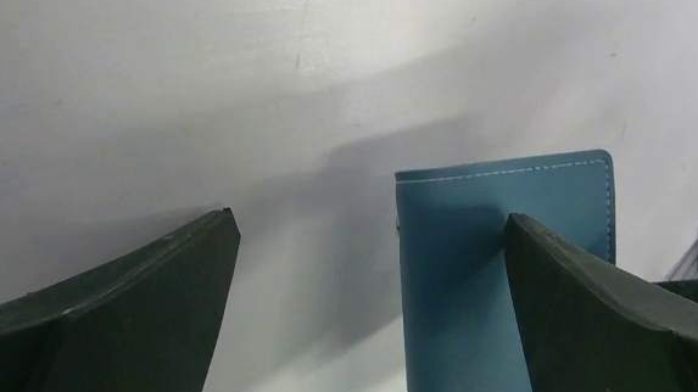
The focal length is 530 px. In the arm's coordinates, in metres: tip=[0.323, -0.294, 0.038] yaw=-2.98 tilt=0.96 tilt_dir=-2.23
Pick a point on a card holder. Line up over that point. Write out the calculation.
Card holder: pixel (467, 279)
Going straight down, the gripper lands at: (301, 193)
Error right in the image ≈ 0.018 m
Error up in the image ≈ -0.017 m
Image right, in the arm's axes = (cos(yaw), sin(yaw)) = (cos(-2.98), sin(-2.98)) = (-0.987, -0.161)
Image up, in the arm's axes = (-sin(yaw), cos(yaw)) = (0.161, -0.987)
Move = error right × image right + error up × image up = 0.018 × (-0.987, -0.161) + (-0.017) × (0.161, -0.987) = (-0.021, 0.014) m
Target = tip + move = (0.323, -0.294) + (-0.021, 0.014) = (0.302, -0.280) m
Length of the move = √((-0.021)² + 0.014²) = 0.025 m
Lined up to begin with (within 0.02 m)? 0.025 ≥ 0.02, so no
